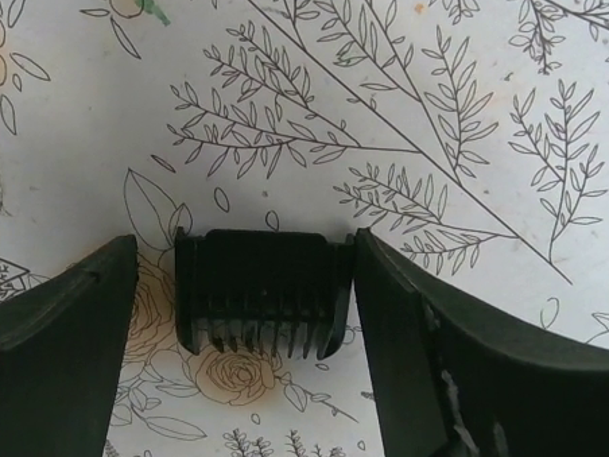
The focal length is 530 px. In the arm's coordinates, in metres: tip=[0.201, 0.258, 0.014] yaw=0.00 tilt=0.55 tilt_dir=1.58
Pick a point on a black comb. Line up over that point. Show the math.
Black comb: pixel (259, 290)
Where the gripper would land: (244, 245)
Offset right in the image ≈ 0.004 m
Offset up in the image ≈ -0.010 m
Image right, in the arm's axes = (cos(yaw), sin(yaw)) = (cos(0.00), sin(0.00)) = (1.000, 0.000)
Image up, in the arm's axes = (-sin(yaw), cos(yaw)) = (0.000, 1.000)
Move = offset right * image right + offset up * image up = 0.004 * (1.000, 0.000) + (-0.010) * (0.000, 1.000) = (0.004, -0.010) m
New position = tip + move = (0.201, 0.258) + (0.004, -0.010) = (0.205, 0.248) m
Distance to move = sqrt(0.004^2 + (-0.010)^2) = 0.011 m
Lined up to begin with (within 0.02 m)? 0.011 < 0.02, so yes
